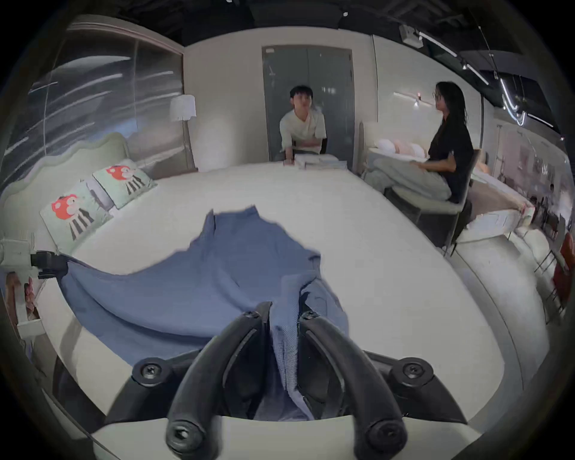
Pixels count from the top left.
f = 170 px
Tell me if the point at 240,166 is nearer to the camera than 2.1 metres.
A: No B: Yes
B
Determine whether the point at 154,307 is located at a distance greater than 0.088 metres from the camera.
A: Yes B: No
A
Tell me the distance between the camera and the point at 267,157.
A: 5.83 metres B: 1.21 metres C: 12.78 metres D: 2.66 metres
D
From the camera, how far is the point at 277,109?
A: 2.23 metres B: 1.16 metres
A
i need the depth for the point at 167,187
A: 1.91 metres B: 0.97 metres
B
What depth would a depth sensor at the camera report for the point at 283,112?
A: 2.26 metres B: 3.76 metres C: 1.35 metres
A
